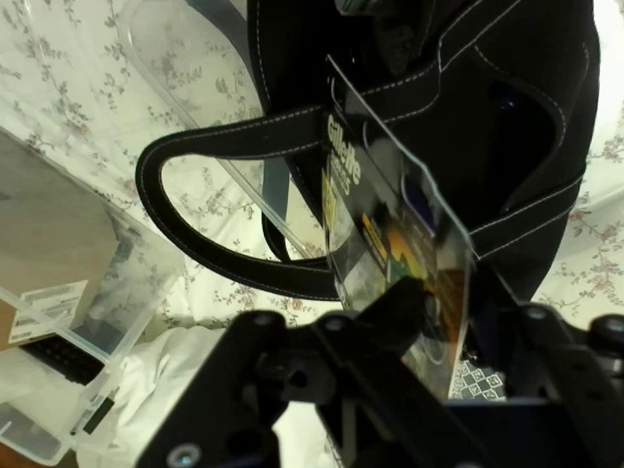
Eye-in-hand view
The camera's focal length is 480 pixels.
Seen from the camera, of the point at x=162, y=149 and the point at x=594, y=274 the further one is the point at x=594, y=274.
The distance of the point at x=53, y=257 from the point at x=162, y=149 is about 490 mm.
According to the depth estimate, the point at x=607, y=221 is 598 mm from the camera.
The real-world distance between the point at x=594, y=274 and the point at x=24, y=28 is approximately 883 mm.
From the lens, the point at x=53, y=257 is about 770 mm away.
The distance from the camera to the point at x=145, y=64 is 701 mm.
